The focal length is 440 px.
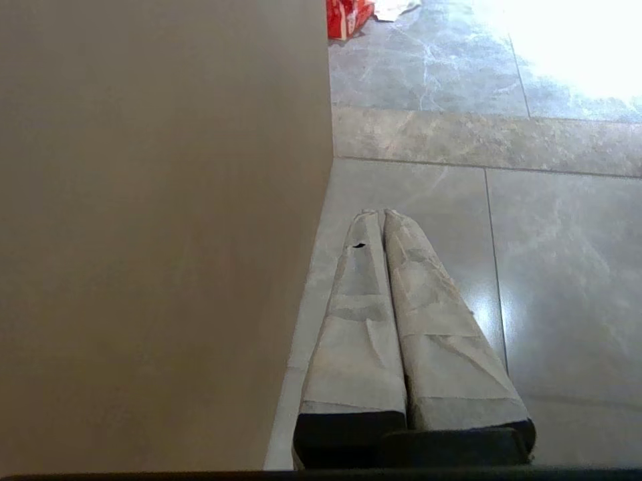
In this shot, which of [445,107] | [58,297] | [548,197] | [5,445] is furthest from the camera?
[445,107]

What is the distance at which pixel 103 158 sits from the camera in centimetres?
25.2

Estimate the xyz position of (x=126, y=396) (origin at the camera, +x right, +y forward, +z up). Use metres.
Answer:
(-0.127, 0.290, -0.102)

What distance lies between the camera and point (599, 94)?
1.322 m

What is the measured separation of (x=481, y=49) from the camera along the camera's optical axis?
1.534 metres

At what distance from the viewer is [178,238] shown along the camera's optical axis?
1.144ft

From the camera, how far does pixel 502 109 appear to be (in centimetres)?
128.9

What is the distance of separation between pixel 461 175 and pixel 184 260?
90.6 centimetres

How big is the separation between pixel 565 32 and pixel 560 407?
57.98 inches

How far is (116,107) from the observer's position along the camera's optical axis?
0.260 m

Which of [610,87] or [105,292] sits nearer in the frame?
[105,292]

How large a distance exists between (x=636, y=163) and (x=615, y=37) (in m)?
0.750

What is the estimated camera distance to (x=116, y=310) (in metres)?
0.273

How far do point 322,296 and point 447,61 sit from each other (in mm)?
1035

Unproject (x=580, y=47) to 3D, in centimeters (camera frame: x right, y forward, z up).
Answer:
(92.3, 151.6, 69.0)

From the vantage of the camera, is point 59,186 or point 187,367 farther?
point 187,367

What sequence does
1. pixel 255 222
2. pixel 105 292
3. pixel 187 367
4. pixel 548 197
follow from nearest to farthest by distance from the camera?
1. pixel 105 292
2. pixel 187 367
3. pixel 255 222
4. pixel 548 197

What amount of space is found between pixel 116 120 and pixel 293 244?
0.523 m

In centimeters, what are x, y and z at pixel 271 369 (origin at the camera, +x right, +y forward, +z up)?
(-7.7, 67.5, -19.9)

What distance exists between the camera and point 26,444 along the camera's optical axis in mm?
211

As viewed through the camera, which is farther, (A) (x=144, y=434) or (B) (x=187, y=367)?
(B) (x=187, y=367)

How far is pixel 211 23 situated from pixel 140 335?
0.262 metres

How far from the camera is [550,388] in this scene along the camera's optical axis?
739 millimetres
